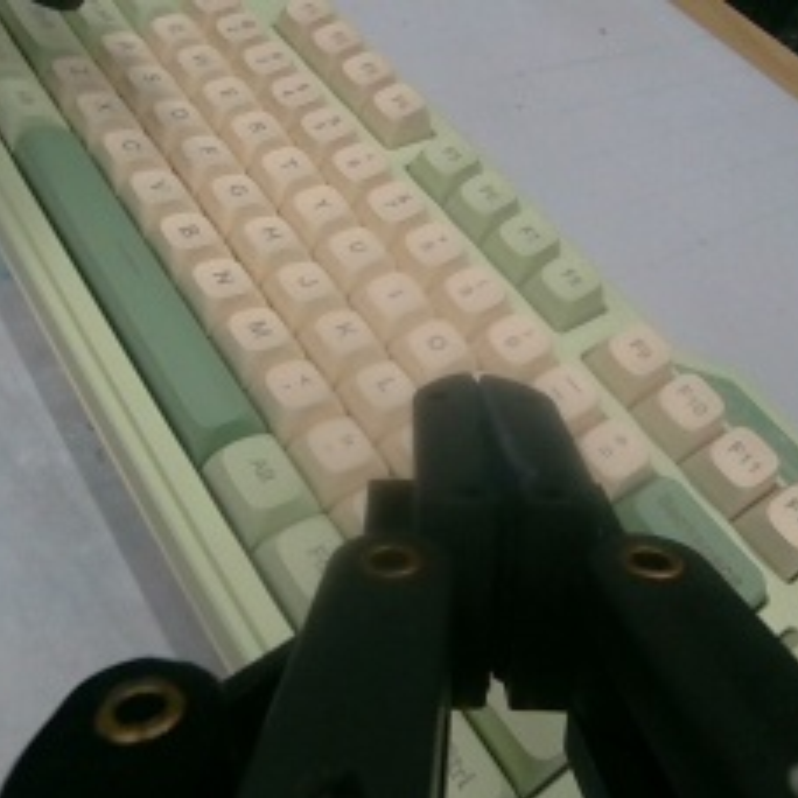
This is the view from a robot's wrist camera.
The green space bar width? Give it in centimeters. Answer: 1.7 centimeters or so.
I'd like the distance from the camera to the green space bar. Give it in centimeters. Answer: Somewhere near 17.2 centimeters.
